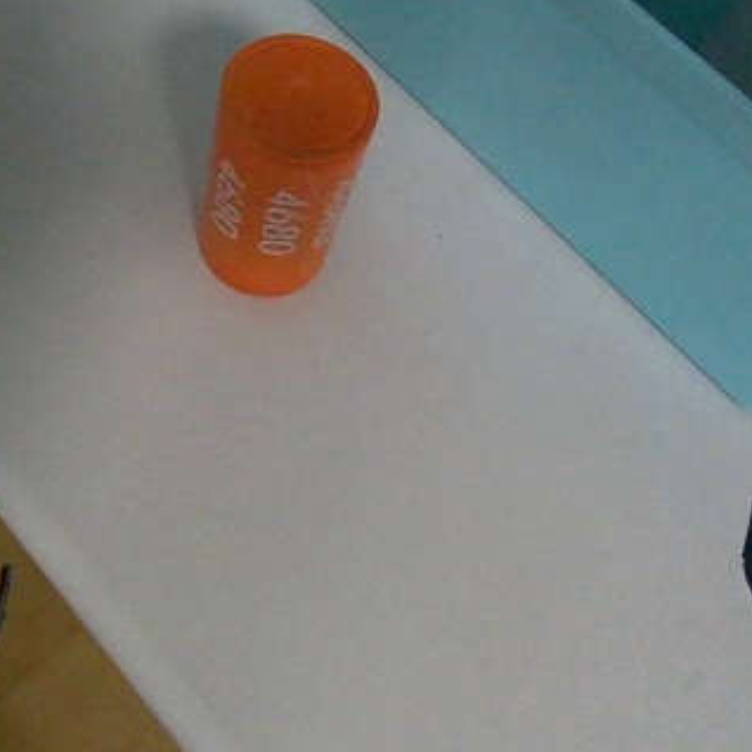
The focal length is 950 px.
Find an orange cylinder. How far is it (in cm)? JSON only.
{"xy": [296, 114], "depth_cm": 26.4}
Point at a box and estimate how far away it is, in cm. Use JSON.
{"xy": [549, 57], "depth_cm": 30.7}
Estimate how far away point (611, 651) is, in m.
0.29
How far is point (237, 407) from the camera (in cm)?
31.0
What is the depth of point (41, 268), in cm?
32.3
